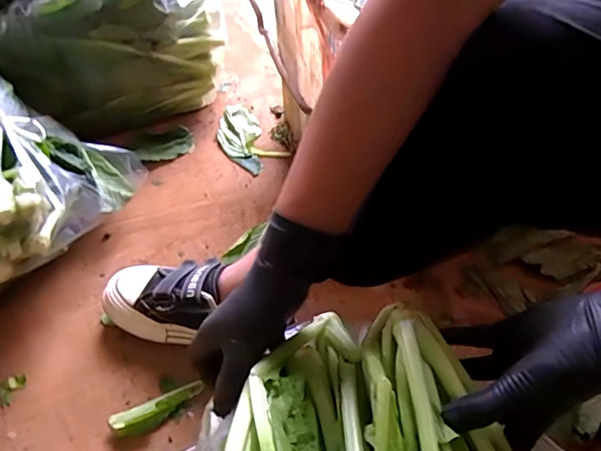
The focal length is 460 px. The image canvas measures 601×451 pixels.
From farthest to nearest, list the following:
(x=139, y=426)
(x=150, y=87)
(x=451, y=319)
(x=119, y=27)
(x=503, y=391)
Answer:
1. (x=150, y=87)
2. (x=119, y=27)
3. (x=451, y=319)
4. (x=139, y=426)
5. (x=503, y=391)

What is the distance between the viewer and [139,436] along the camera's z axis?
1.699ft

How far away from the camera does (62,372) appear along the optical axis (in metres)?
0.572

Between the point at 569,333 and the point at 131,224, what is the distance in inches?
24.87

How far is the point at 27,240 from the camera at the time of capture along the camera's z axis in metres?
0.525

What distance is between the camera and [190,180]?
0.807 metres

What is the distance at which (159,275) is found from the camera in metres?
0.591

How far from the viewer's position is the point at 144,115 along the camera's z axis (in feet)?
2.830

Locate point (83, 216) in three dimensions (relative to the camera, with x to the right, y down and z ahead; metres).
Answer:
(-0.299, -0.013, 0.632)

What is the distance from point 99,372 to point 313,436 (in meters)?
0.365

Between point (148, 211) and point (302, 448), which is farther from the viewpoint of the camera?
point (148, 211)

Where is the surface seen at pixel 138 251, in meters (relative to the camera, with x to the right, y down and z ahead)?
(-0.245, 0.039, 0.692)

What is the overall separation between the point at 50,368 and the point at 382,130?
1.672ft

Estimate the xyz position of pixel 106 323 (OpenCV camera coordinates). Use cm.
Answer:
(-26.0, 13.1, 61.3)

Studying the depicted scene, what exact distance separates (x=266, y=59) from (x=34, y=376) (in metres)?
0.804

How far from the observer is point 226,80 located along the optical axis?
1017 mm

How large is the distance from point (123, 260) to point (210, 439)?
0.376 meters

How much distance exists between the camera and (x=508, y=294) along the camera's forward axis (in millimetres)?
657

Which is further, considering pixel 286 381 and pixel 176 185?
pixel 176 185

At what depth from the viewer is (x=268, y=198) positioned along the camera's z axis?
773 millimetres

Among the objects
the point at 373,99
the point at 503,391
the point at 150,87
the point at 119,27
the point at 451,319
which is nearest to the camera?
the point at 503,391

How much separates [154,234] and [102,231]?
79mm

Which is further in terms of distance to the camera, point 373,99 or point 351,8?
point 351,8
